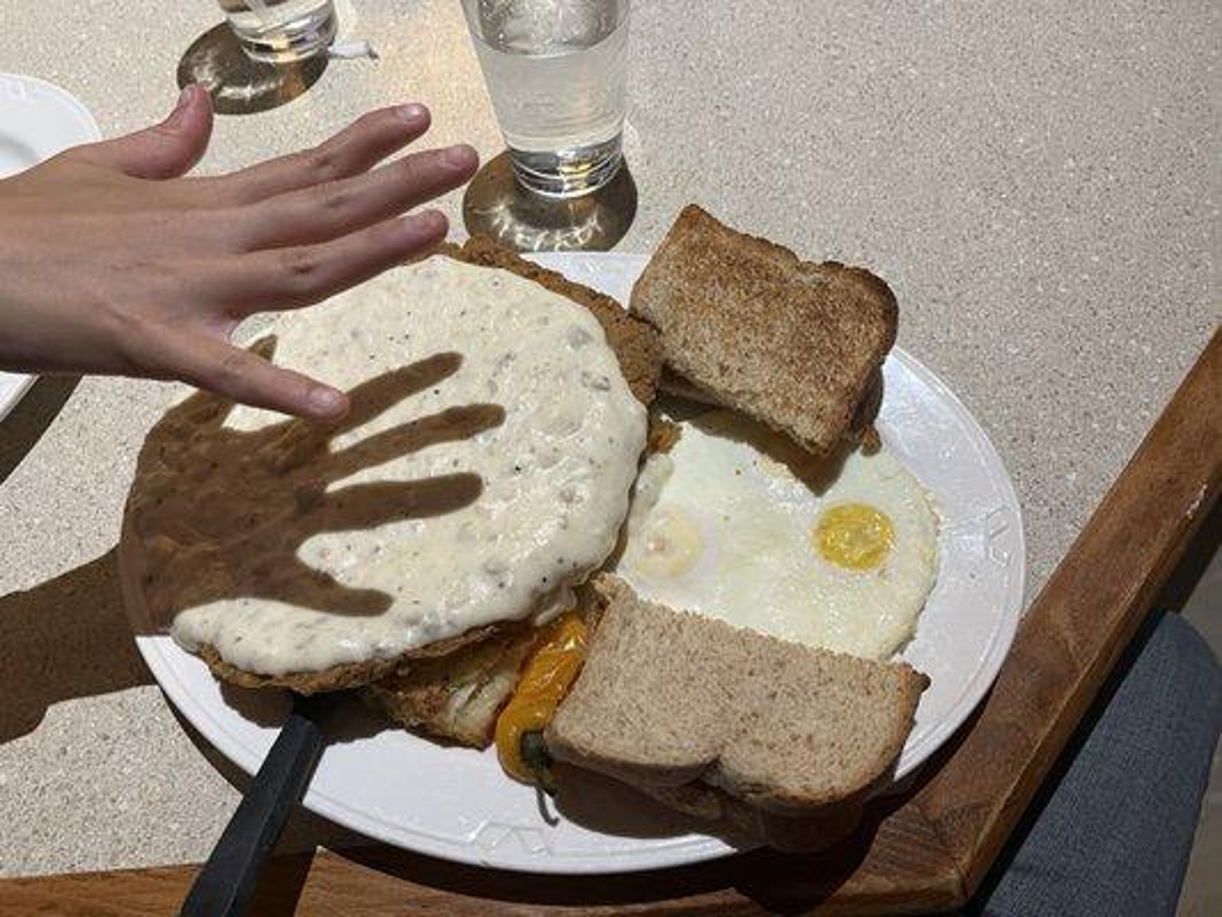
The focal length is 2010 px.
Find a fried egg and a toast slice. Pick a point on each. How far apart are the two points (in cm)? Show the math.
Fried egg: pixel (782, 537), depth ≈ 71.2 cm
Toast slice: pixel (730, 718), depth ≈ 66.7 cm
Offset in the image plane ≈ 6.2 cm
Depth offset = 71.2 - 66.7 = 4.5 cm
Straight-line distance = √(offset in the image plane² + depth offset²) = √(6.2² + 4.5²) = 7.7 cm
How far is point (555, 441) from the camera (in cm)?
69.4
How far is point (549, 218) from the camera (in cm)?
87.7
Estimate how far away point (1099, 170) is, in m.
0.872
